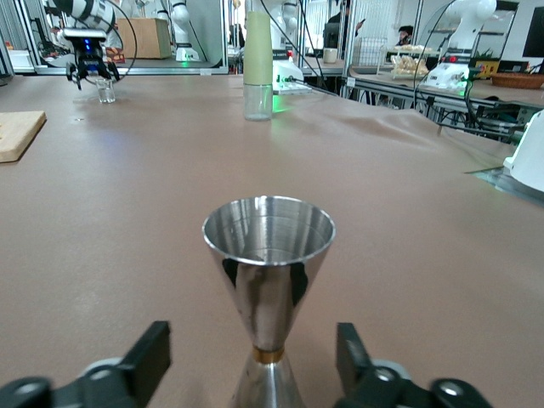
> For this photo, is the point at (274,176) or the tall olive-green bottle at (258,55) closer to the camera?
the point at (274,176)
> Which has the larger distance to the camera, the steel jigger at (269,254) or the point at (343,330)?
the steel jigger at (269,254)
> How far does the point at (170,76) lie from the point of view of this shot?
approx. 178.4 cm
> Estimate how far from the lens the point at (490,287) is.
approx. 26.6 cm
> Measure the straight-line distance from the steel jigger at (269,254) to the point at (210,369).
approx. 8.0 cm
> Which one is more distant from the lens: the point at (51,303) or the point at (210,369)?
the point at (51,303)
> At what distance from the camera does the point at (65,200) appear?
approx. 38.8 cm
